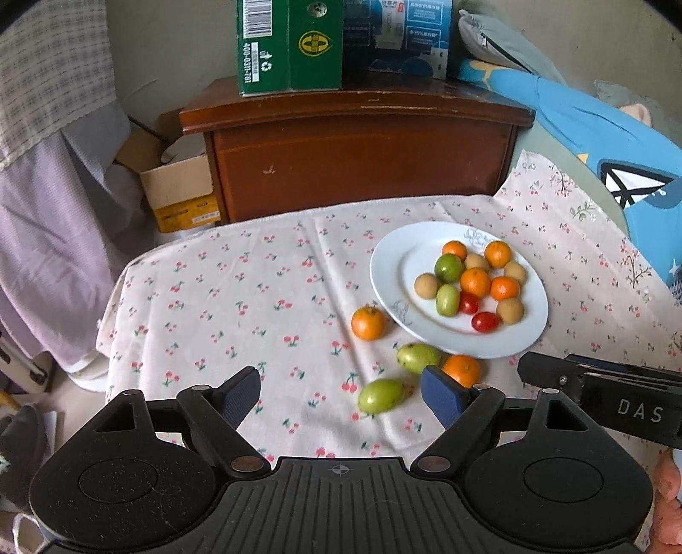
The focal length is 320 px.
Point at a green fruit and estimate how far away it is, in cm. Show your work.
Pixel: (382, 395)
Edge pixels: (357, 401), (404, 390)
Span in pixels = sqrt((404 - 357)^2 + (401 - 390)^2) = 48 px
Physical span: about 3.6 cm
Depth = focal length * physical span / span in pixels = 320 * 3.6 / 48 = 24.0 cm
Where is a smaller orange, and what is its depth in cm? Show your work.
Pixel: (368, 322)
Edge pixels: (351, 318), (385, 329)
Span in pixels = sqrt((385 - 351)^2 + (329 - 318)^2) = 36 px
Physical span: about 3.1 cm
Depth = focal length * physical span / span in pixels = 320 * 3.1 / 36 = 27.6 cm
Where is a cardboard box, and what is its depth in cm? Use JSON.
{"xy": [290, 43], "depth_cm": 25.5}
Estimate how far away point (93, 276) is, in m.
0.416
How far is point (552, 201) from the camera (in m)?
0.376
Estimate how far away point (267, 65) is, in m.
0.270
